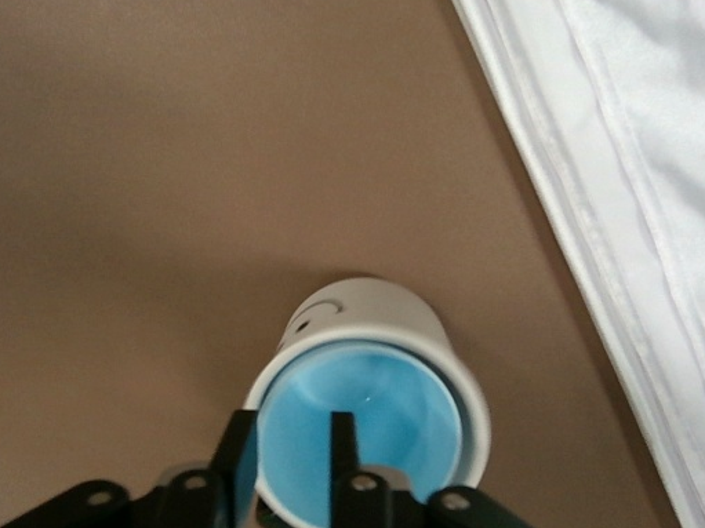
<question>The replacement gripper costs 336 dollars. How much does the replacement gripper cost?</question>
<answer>336 dollars</answer>
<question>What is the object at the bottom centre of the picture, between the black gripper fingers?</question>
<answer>A cup or mug</answer>
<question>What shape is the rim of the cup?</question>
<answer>The rim of the cup is round.</answer>
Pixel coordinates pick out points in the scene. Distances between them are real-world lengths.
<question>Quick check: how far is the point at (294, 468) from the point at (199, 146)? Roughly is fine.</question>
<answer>about 149 mm</answer>
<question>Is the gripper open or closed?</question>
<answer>Open</answer>
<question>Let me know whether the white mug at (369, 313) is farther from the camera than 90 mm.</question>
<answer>yes</answer>
